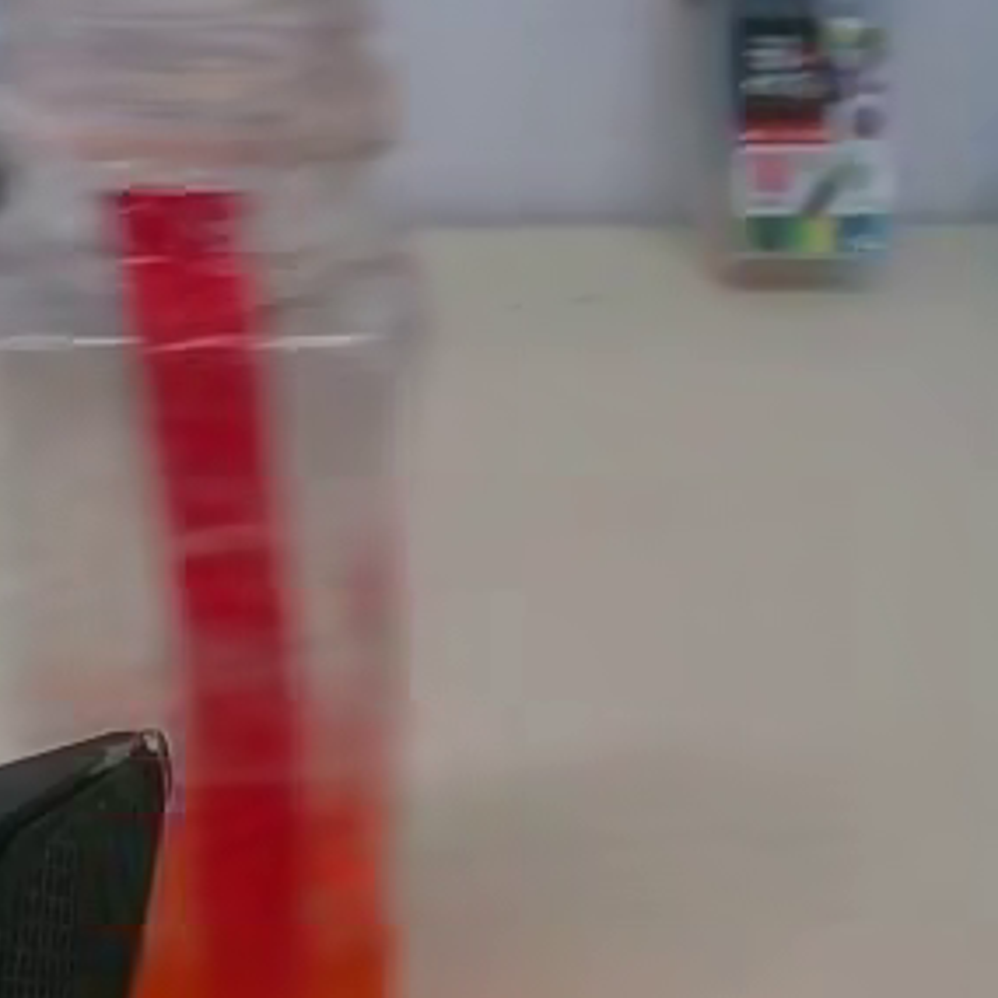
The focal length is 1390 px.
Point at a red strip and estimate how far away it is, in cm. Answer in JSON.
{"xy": [208, 397], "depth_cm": 13.6}
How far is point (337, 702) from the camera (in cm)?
15.3
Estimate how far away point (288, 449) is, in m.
0.139
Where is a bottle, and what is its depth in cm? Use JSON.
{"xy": [190, 278], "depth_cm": 13.2}
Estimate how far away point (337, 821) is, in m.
0.159
